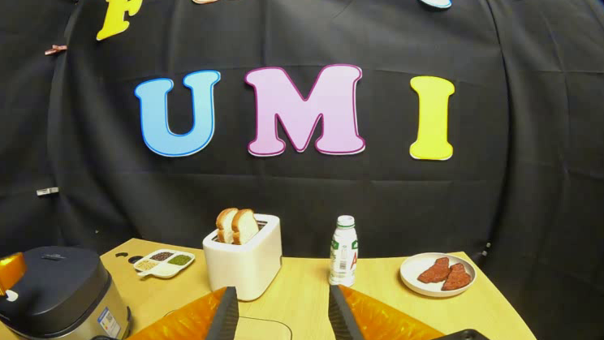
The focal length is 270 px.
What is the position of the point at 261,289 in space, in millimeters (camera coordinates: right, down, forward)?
(-92, 320, 554)

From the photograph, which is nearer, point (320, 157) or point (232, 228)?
point (232, 228)

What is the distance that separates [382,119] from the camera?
789mm

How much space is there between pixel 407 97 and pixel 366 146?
0.235 meters

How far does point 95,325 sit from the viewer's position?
0.223 m

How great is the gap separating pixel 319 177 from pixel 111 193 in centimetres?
78.5

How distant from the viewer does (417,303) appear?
1.560ft

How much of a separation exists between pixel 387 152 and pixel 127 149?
3.007 feet

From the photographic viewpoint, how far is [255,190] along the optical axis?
82.9cm

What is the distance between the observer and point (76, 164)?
81.4 centimetres

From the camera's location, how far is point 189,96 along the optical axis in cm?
79.9

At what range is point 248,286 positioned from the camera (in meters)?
0.525

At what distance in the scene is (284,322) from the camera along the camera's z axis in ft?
1.487

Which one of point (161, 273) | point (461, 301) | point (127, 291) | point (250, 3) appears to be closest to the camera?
point (461, 301)

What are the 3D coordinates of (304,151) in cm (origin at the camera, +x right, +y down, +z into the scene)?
(0.9, -6.6, 81.0)

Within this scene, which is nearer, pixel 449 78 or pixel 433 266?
pixel 433 266

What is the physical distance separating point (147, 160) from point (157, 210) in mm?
213

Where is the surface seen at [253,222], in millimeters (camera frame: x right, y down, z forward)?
(-116, 146, 617)

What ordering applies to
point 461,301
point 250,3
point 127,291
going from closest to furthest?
point 461,301 < point 127,291 < point 250,3

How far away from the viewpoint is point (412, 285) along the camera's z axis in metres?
0.522

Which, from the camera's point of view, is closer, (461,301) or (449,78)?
(461,301)

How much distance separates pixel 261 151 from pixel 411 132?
19.27 inches

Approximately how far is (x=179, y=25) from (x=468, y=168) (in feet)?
3.971
